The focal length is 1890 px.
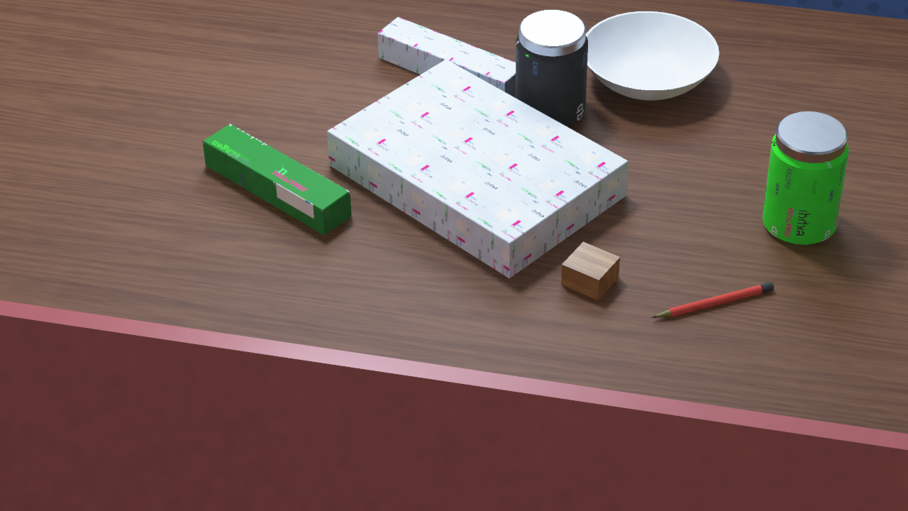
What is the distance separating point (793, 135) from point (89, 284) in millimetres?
769

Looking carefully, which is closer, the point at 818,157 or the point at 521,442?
the point at 521,442

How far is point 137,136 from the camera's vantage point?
87.66 inches

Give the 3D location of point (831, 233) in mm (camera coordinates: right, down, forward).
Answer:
(413, -24, 2065)

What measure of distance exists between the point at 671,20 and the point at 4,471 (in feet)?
3.16

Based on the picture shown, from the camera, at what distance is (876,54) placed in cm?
233.3

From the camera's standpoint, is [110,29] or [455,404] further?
[110,29]

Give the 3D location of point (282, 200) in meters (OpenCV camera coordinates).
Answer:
(-0.191, -0.061, 2.107)

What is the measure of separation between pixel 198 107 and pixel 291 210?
24.2 cm

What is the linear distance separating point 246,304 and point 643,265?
429mm

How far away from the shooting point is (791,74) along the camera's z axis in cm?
230.2

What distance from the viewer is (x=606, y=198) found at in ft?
6.89

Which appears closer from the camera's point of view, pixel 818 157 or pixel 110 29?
pixel 818 157

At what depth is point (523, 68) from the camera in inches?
85.88

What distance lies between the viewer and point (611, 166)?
2.09 m

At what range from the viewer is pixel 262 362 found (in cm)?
179.3

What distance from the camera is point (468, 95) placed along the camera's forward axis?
86.36 inches
